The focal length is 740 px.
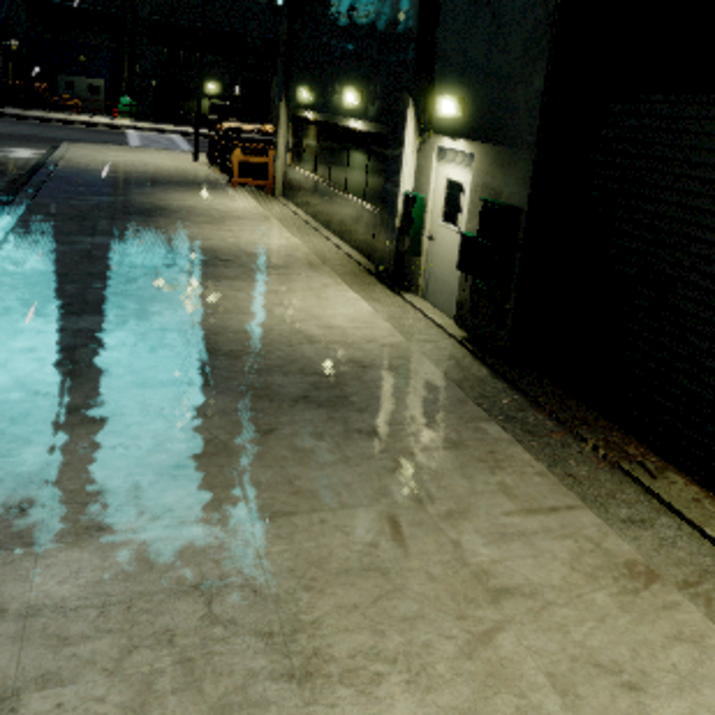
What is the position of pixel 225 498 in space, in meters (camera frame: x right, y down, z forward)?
(-0.88, 0.96, 5.75)

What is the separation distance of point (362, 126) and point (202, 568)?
38.5 ft

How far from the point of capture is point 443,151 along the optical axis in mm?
11186

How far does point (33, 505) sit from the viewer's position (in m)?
5.57

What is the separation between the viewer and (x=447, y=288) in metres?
11.1

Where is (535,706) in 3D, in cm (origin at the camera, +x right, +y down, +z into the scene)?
(94, 174, 394)

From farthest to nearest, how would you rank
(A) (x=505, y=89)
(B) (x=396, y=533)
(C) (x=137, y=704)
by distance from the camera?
(A) (x=505, y=89) > (B) (x=396, y=533) > (C) (x=137, y=704)

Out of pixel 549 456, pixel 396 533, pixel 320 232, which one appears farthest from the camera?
pixel 320 232

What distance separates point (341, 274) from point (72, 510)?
8.61m

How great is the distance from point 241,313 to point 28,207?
8403 mm

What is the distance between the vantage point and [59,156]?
1019 inches

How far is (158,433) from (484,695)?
3681mm

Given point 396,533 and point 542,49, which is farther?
point 542,49

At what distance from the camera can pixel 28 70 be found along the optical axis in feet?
181

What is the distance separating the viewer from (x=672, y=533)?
5793 millimetres

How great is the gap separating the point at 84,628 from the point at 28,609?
1.17ft

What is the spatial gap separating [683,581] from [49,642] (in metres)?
3.93

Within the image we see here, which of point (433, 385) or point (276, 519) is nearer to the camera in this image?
point (276, 519)

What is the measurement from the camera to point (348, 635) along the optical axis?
14.5 ft

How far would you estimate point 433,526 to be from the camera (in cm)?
549

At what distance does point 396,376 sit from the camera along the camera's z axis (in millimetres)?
8358

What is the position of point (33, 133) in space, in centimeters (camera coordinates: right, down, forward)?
(-1485, -1085, 3692)

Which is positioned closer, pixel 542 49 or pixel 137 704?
pixel 137 704
